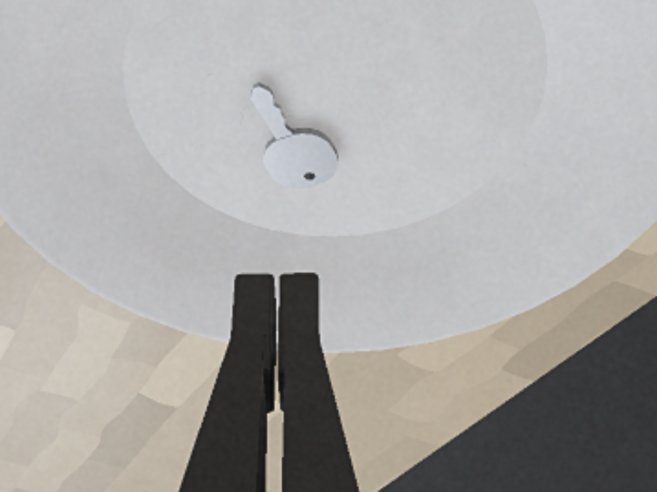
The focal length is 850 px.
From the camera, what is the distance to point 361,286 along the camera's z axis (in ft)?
1.10

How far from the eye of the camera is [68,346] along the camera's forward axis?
1.255 ft

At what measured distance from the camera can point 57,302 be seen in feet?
1.18

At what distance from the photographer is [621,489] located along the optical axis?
2.01m

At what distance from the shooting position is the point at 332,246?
32.7 centimetres

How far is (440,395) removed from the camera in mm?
420

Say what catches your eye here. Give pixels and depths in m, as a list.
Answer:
- key [293,147]: 0.285 m
- plate [381,19]: 0.252 m

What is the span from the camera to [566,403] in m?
1.71

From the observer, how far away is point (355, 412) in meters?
0.43
